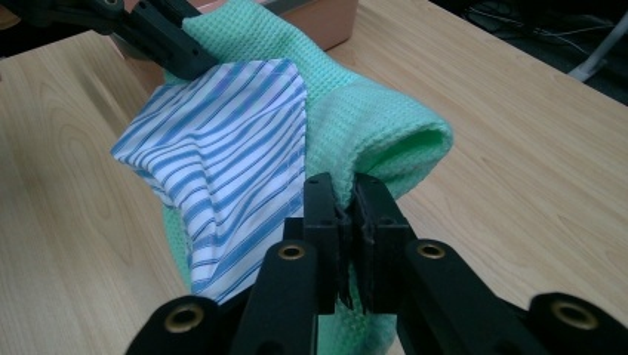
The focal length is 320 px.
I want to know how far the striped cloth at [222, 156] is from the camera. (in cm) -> Approx. 14.7cm.
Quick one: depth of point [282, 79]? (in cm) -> Approx. 15.5cm.
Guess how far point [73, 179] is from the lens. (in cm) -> Approx. 27.6cm.
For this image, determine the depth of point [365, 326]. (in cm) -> Approx. 9.2cm.
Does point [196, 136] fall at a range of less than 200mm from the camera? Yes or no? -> Yes.
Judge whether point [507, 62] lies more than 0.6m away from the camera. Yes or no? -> No.
